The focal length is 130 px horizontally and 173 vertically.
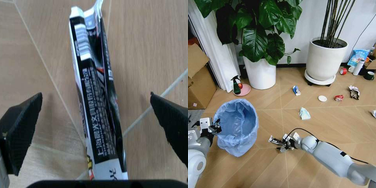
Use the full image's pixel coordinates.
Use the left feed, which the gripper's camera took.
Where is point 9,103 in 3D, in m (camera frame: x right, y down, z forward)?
(-0.102, 0.008, 0.141)

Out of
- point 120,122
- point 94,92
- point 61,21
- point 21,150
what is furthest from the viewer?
point 61,21

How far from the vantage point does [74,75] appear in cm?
15.4

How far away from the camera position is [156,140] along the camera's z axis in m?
0.142

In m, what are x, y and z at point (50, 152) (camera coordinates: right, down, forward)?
(-0.047, 0.048, 0.131)

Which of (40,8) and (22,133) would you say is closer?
(22,133)

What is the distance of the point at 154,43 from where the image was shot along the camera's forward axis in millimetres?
174

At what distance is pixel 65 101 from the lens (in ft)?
0.481

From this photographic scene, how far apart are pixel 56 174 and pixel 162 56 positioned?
0.167m

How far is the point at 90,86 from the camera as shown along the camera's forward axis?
0.396 ft

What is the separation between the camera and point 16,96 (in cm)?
14.4

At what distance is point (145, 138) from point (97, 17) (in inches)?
4.67

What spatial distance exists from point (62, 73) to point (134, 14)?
4.76 inches

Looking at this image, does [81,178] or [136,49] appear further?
[136,49]

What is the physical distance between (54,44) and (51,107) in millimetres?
65

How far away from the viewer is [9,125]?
0.231ft

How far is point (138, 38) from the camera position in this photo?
174 mm
